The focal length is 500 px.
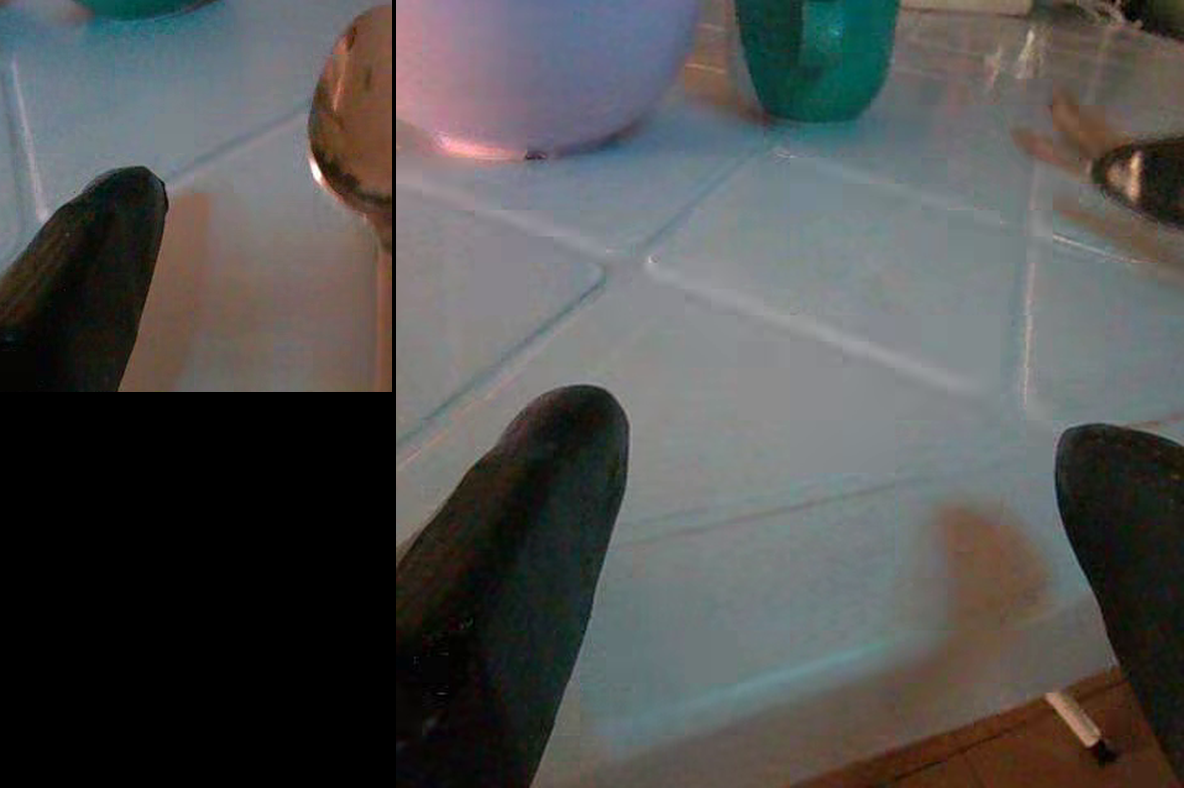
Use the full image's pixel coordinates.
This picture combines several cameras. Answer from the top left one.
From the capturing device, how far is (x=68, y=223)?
0.075 metres

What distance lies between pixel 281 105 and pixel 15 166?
73 millimetres

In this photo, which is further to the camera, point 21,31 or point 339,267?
point 21,31

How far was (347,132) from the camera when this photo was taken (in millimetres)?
108

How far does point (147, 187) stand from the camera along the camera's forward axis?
0.317 feet

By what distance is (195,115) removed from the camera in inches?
5.59

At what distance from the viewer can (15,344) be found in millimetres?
61

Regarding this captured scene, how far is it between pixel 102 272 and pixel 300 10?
0.139 meters

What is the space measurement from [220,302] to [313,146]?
41 millimetres

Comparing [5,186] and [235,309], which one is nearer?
[235,309]

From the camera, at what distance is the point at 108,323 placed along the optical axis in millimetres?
77

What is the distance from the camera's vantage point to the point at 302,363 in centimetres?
9.0

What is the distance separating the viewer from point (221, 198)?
118mm

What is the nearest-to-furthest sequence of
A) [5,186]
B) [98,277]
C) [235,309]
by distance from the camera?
[98,277] → [235,309] → [5,186]

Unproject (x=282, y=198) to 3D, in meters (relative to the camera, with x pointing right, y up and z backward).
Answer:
(0.020, -0.001, -0.115)

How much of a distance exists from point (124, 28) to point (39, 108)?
0.050 meters

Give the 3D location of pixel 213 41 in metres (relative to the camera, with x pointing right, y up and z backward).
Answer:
(0.006, 0.053, -0.170)
